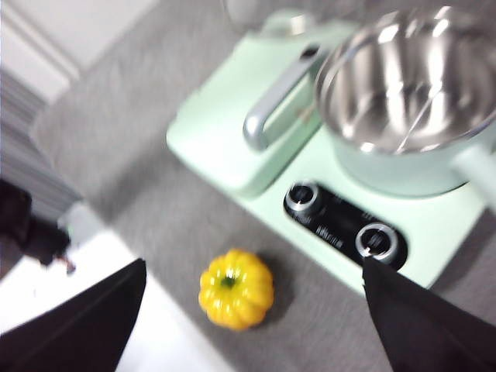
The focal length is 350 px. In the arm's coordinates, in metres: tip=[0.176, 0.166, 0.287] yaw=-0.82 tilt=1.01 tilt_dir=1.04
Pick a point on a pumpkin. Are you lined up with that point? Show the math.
Pumpkin: at (235, 288)
Where the gripper would land, going straight down: (369, 360)
Error right in the picture ≈ -0.115 m
Error up in the picture ≈ 0.063 m
Picture right, in the arm's axes = (cos(yaw), sin(yaw)) = (cos(-0.82), sin(-0.82)) = (0.682, -0.731)
Picture up, in the arm's axes = (-sin(yaw), cos(yaw)) = (0.731, 0.682)
Move = error right × picture right + error up × picture up = -0.115 × (0.682, -0.731) + 0.063 × (0.731, 0.682) = (-0.032, 0.127) m
New position = tip + move = (0.176, 0.166) + (-0.032, 0.127) = (0.144, 0.293) m
Length of the move = √((-0.032)² + 0.127²) = 0.131 m
Lined up (within 0.02 m)? 0.131 ≥ 0.02, so no
